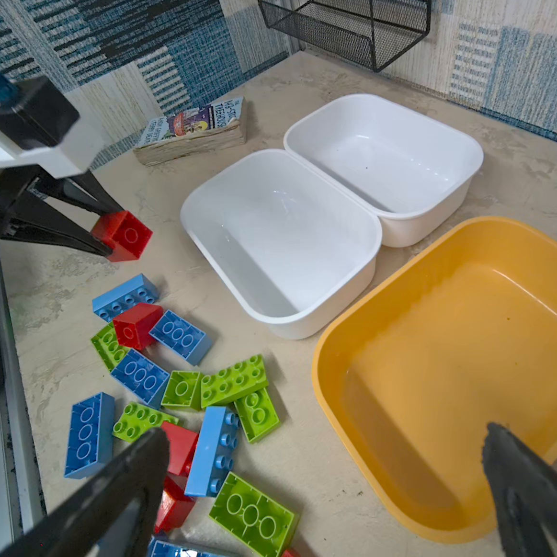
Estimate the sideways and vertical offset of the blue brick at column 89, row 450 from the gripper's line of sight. 21.6 cm to the left and 19.1 cm down to line up with the blue brick at column 89, row 450.
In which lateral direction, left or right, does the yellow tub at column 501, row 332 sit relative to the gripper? Pretty sure it's right.
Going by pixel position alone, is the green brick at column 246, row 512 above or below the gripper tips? The green brick at column 246, row 512 appears below the gripper tips in the photo.
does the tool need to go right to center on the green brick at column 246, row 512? No
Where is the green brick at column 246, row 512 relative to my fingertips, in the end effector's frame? In the end effector's own frame, reaching the green brick at column 246, row 512 takes a move of 6.0 cm to the left, 18.7 cm down and 8.3 cm forward.
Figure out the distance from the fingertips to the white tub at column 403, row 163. 43.8 cm away.
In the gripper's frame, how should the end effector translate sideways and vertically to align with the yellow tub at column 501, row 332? The in-plane displacement from the gripper axis to the yellow tub at column 501, row 332 amounts to 17.4 cm to the right and 10.9 cm down.
